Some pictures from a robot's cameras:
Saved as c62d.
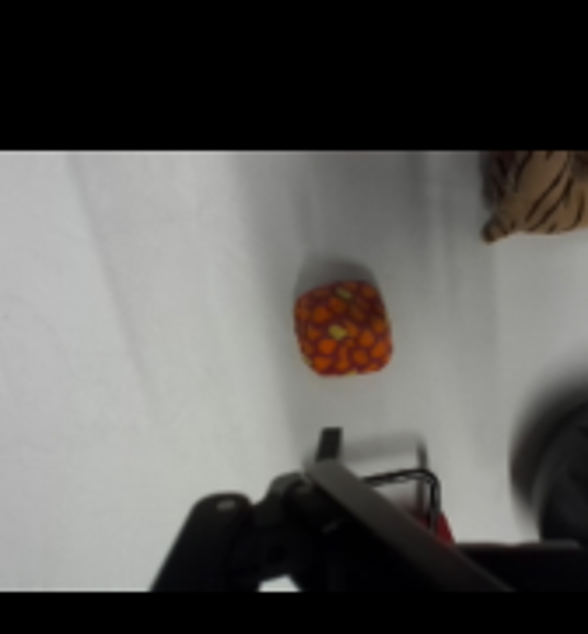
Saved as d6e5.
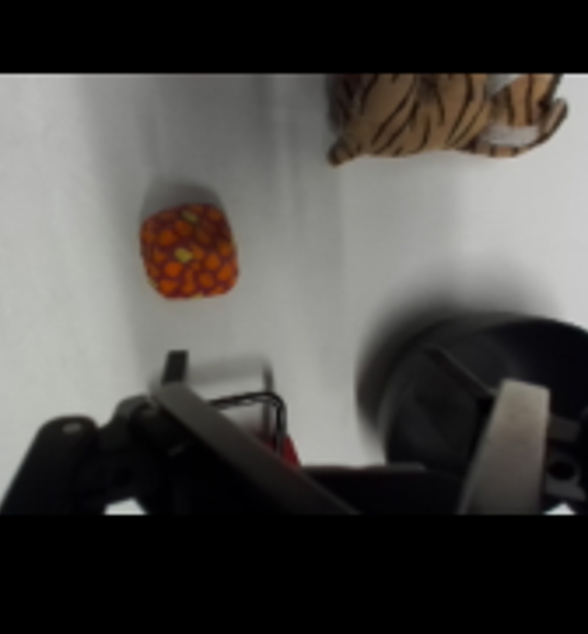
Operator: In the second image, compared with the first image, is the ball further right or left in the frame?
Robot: Left
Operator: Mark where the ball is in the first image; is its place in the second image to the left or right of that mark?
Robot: Left
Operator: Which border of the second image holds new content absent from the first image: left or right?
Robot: Right
